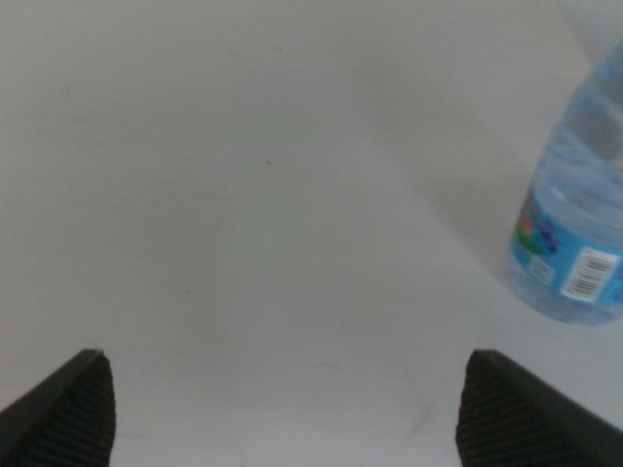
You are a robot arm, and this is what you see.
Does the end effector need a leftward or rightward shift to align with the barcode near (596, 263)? I'd say right.
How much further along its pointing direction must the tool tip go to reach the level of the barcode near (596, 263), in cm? It's 13.2 cm.
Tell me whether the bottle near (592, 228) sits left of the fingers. nope
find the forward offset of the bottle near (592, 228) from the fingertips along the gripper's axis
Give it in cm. Close to 12.9 cm.
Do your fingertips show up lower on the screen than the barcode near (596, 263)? Yep.
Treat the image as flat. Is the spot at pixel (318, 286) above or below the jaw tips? In the image, the spot at pixel (318, 286) is above the jaw tips.
